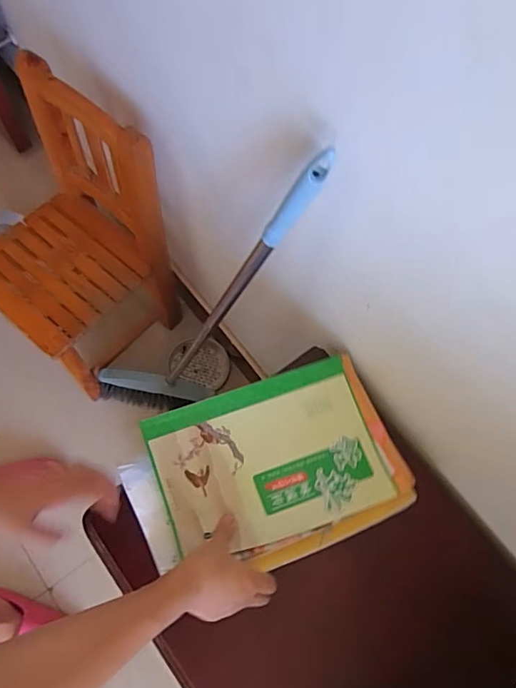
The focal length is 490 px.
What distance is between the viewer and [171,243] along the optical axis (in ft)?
3.550

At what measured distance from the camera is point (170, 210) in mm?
957

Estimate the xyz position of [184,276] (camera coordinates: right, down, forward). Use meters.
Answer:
(-0.167, -0.149, 1.130)

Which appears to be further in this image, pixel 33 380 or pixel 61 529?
pixel 33 380

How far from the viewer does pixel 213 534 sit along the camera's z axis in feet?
1.762

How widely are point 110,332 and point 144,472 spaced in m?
0.648

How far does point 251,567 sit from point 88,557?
2.028 feet

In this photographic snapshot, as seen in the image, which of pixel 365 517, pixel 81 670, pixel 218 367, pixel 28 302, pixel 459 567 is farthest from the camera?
pixel 218 367

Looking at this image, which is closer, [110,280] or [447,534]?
[447,534]

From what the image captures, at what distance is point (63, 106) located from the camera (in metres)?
0.774

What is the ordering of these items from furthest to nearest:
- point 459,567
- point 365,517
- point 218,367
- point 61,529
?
point 218,367
point 459,567
point 365,517
point 61,529

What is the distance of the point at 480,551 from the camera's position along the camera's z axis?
0.608 metres

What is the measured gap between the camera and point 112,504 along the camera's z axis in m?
0.515

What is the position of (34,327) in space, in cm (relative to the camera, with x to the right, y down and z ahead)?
(-40.0, -2.7, 88.2)

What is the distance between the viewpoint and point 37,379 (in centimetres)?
125.0

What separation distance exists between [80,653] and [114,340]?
88.2cm

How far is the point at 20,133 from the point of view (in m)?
1.392

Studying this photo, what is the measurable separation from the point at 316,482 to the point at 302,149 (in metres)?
0.362

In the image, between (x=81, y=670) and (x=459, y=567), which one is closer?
(x=81, y=670)

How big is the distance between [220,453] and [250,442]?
0.039 meters

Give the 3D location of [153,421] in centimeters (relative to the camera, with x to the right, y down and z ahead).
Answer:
(-12.6, 9.5, 58.5)

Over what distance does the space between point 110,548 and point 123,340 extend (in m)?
0.665

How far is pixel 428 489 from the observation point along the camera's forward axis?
0.642m
